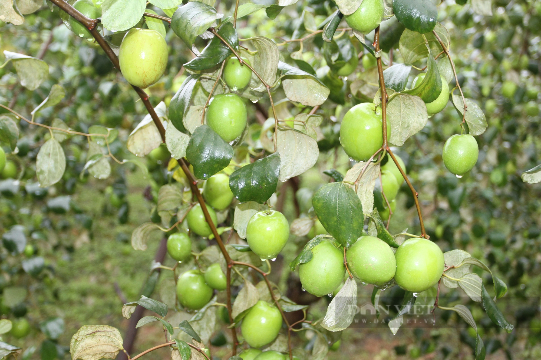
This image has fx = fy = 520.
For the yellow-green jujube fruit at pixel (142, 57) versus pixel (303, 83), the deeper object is pixel (303, 83).
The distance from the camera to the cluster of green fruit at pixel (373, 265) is 16.6 in.
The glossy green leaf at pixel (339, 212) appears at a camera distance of 16.4 in.
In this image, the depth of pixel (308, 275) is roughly 17.6 in.
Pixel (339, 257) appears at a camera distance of 17.9 in.
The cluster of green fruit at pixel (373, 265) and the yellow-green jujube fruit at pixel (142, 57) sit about 10.5 in from each other.
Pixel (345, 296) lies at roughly 17.6 in from the camera.
